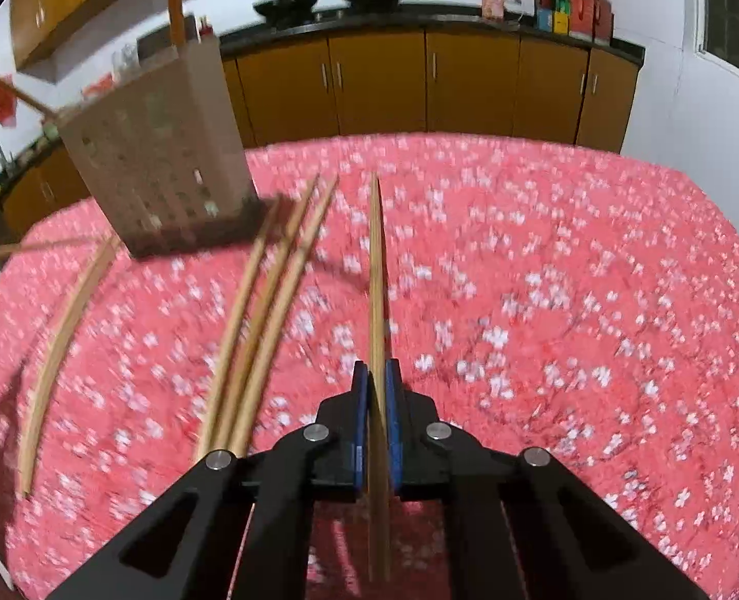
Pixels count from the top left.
Tell which is farther away: point (x=248, y=247) or point (x=311, y=332).
Answer: Point (x=248, y=247) is the farther one.
Estimate the camera's range to point (x=529, y=260). No need to be exact.
Answer: It's roughly 18 cm from the lens.
Tell me the distance from the viewpoint to point (x=210, y=136). No need to be exact.
Answer: Looks like 15 cm.
Let me know the depth of point (x=252, y=389). No need to be exact.
Answer: About 14 cm.
How far off is point (x=202, y=218) from whoever took this picture? No need to be exact.
Answer: About 20 cm from the camera.
